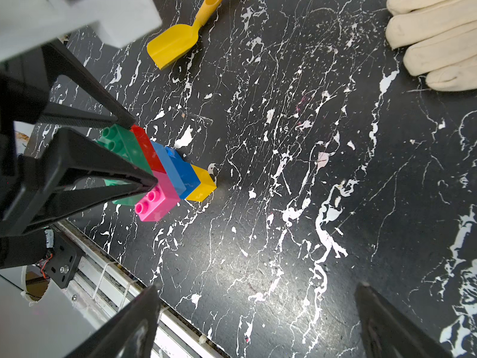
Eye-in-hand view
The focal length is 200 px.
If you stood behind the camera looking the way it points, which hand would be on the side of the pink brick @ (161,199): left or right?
Left.
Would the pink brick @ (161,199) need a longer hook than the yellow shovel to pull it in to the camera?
No.
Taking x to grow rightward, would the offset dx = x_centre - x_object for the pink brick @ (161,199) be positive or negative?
Positive.
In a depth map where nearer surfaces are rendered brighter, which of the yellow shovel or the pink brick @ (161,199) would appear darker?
The yellow shovel.
